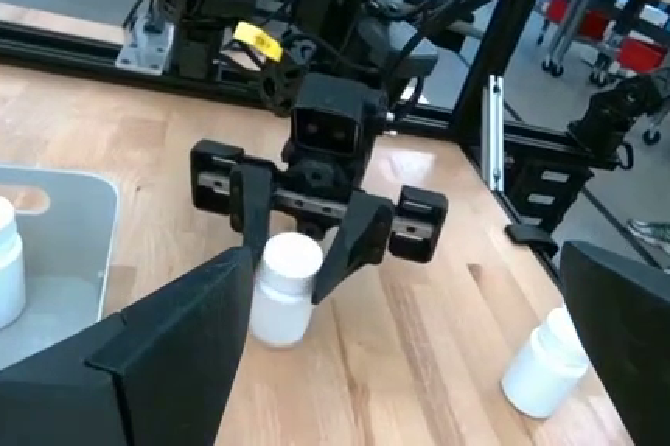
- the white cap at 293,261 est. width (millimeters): 34
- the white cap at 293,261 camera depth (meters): 0.30
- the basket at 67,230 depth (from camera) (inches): 12
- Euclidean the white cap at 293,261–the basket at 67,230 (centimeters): 14
